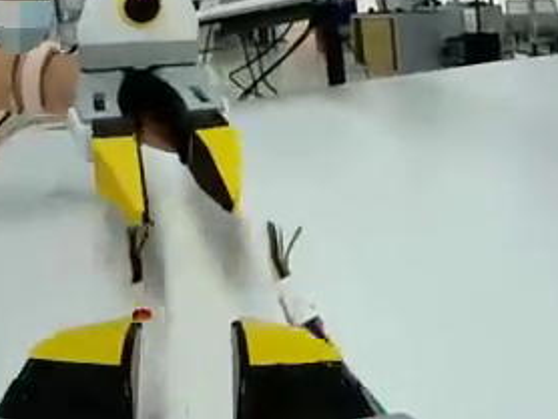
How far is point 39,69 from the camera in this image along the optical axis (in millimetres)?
266

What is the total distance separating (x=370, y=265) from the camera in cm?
21.5

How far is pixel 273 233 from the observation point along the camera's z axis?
0.814 feet

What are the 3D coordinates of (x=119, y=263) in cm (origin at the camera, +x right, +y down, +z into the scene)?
(-9.0, 3.3, 23.1)

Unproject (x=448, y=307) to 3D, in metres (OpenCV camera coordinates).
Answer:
(0.078, 0.046, 0.178)

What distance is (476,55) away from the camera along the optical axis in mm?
4466

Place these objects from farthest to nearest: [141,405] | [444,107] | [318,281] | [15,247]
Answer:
[444,107] > [15,247] > [318,281] > [141,405]

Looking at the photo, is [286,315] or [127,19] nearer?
[286,315]

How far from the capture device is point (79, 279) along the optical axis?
21.5 centimetres

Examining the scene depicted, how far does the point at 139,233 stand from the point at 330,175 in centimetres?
15.2

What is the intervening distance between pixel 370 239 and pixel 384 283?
42mm

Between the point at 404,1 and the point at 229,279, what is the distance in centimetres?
563.5

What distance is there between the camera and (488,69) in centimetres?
68.0

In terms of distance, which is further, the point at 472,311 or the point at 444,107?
the point at 444,107

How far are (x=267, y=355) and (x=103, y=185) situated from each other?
0.393 feet

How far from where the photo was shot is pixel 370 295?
194 millimetres

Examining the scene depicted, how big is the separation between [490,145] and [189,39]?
0.275m

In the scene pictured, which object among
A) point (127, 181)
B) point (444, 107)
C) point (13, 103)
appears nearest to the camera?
point (127, 181)

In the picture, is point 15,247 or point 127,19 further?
point 15,247

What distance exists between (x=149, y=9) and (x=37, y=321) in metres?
0.188

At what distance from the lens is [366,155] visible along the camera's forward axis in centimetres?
36.0

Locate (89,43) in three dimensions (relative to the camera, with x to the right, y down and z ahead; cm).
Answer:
(-11.1, -9.9, 21.9)

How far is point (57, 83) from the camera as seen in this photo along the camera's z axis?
0.271 m
